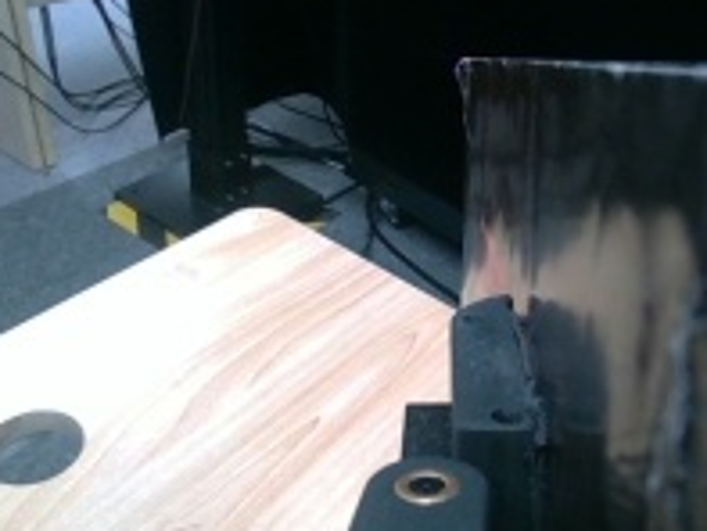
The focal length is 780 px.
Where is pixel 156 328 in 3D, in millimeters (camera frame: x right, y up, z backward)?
(-121, -40, -504)

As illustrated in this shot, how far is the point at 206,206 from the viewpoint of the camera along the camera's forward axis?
1.618 m

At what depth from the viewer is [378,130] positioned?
163.9cm

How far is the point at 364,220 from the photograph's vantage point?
1.698 meters

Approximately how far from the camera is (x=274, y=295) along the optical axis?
536mm

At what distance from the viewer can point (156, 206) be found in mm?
1616

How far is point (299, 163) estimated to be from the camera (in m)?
1.798

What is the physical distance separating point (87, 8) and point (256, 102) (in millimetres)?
449

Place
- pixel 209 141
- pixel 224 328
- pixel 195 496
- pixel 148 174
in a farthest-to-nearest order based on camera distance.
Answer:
pixel 148 174 → pixel 209 141 → pixel 224 328 → pixel 195 496

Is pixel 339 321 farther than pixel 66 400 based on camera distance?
Yes

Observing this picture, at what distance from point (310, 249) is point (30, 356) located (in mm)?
197

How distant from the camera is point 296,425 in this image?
449mm

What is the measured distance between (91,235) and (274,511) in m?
1.277

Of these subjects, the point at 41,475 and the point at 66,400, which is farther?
the point at 66,400

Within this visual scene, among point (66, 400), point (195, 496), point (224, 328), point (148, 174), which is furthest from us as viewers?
point (148, 174)

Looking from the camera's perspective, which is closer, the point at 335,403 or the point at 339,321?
the point at 335,403

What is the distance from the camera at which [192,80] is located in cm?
149.7

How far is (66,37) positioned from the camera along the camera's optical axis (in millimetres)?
1781

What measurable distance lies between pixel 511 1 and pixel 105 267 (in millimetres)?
864

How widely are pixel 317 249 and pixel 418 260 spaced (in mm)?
1035

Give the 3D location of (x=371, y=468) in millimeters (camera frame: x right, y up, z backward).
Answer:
(11, -112, -426)

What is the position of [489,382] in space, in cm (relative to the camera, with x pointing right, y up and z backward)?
(1.7, -1.4, -9.4)

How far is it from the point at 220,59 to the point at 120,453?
115.5 centimetres
